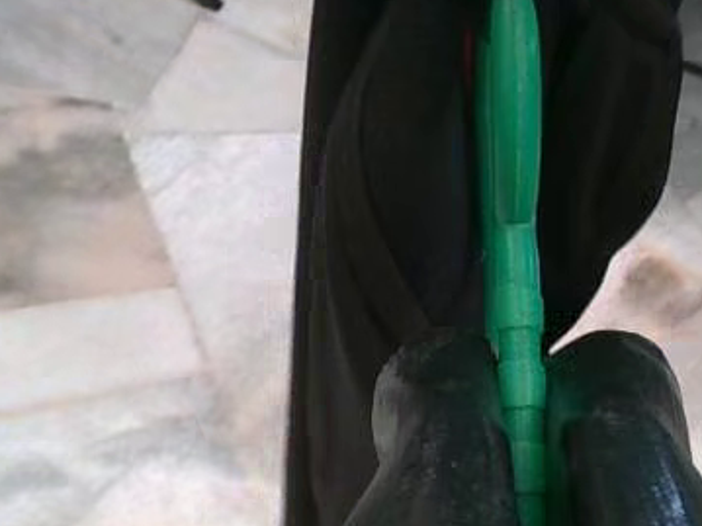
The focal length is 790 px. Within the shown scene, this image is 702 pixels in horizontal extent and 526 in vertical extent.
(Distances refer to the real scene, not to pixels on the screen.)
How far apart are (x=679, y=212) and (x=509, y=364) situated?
96.9cm

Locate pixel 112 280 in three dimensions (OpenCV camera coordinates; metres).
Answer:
(-0.256, 0.021, 0.891)

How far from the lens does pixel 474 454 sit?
0.068m

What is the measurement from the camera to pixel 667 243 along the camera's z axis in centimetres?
93.7

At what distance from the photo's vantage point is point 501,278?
0.307 ft

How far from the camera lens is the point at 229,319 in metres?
0.866

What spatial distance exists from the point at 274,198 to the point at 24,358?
323 millimetres

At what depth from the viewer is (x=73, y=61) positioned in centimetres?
106.9

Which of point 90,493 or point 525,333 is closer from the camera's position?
point 525,333

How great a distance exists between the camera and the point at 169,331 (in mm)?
856

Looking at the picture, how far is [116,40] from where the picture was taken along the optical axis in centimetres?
109.5

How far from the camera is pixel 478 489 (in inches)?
2.46

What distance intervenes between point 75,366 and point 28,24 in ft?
1.682

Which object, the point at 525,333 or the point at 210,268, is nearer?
the point at 525,333

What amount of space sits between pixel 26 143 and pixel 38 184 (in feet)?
0.215

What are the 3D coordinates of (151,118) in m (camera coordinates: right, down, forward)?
(-0.241, -0.175, 1.021)

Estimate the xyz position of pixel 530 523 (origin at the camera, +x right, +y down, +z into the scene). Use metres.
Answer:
(0.017, 0.024, 0.069)

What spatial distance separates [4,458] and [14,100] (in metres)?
0.467

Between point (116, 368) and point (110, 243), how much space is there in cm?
15.8

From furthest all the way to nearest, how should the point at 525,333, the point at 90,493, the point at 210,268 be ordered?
1. the point at 210,268
2. the point at 90,493
3. the point at 525,333

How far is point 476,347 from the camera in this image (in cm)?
8.9

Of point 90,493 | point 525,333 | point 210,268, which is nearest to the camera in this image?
point 525,333
